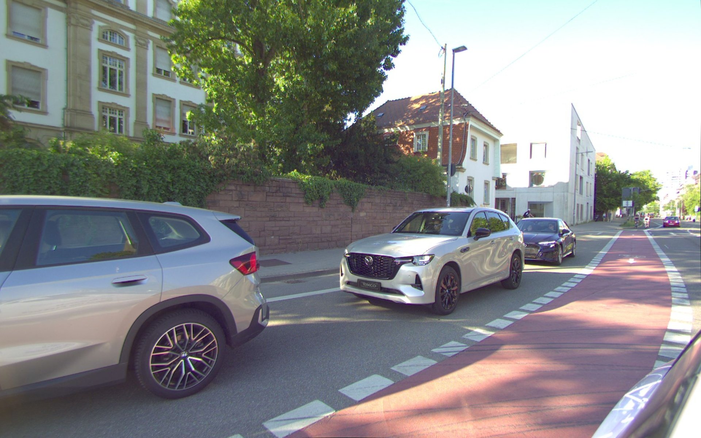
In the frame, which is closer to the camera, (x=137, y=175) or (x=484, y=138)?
(x=137, y=175)

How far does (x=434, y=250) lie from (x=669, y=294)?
17.1 ft

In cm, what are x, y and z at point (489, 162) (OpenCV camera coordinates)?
(1207, -425, 3044)

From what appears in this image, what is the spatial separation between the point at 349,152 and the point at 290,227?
6843 millimetres

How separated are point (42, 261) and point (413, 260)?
4230mm

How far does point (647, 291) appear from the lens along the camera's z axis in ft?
23.9

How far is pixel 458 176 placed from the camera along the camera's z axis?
2567 cm

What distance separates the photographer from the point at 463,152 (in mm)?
25419

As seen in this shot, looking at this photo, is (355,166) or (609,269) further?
(355,166)

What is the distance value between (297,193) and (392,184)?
7.02m

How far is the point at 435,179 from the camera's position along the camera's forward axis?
19.9 m

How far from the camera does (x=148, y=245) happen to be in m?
2.95

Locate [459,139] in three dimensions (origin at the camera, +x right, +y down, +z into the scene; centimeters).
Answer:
(809, -518, 2591)

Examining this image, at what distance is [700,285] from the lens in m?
7.81

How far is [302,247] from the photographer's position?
494 inches

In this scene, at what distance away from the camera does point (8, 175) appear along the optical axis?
24.9 ft

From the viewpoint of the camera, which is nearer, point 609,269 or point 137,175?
point 137,175

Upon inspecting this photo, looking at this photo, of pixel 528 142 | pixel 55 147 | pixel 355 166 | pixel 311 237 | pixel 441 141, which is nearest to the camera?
pixel 55 147

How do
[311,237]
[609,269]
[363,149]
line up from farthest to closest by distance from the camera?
[363,149] → [311,237] → [609,269]

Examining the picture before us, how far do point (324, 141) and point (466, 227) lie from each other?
999 cm

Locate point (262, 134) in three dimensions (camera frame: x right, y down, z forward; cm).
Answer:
(-326, -302, 1414)

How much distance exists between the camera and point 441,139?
77.7 ft

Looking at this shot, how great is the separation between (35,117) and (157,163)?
73.4ft
